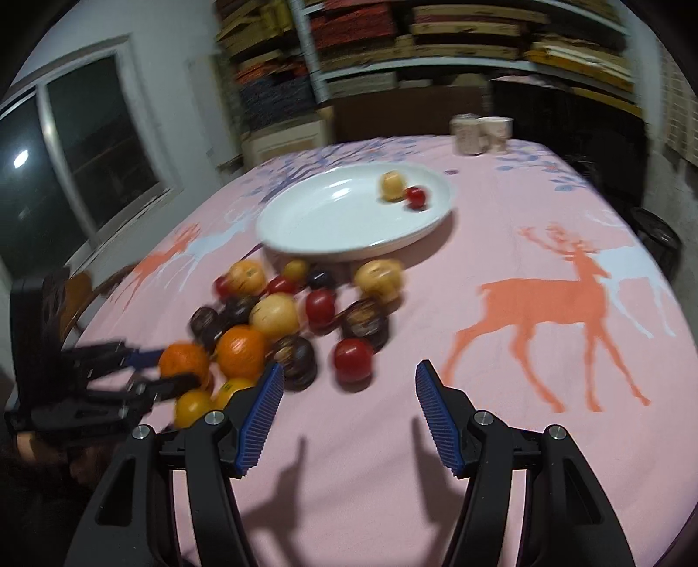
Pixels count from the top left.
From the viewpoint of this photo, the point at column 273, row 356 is 0.185 m away.
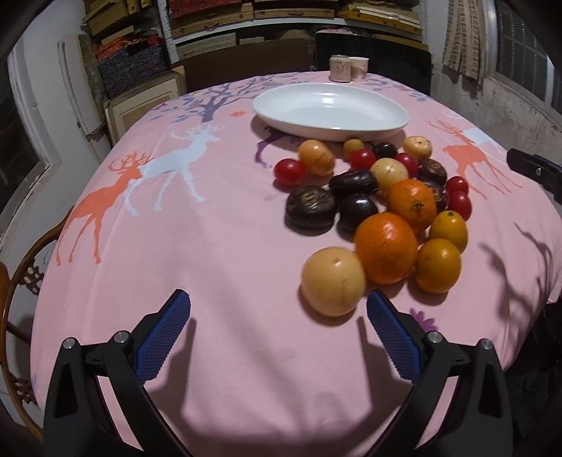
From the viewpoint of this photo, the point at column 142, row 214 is 0.203 m away.
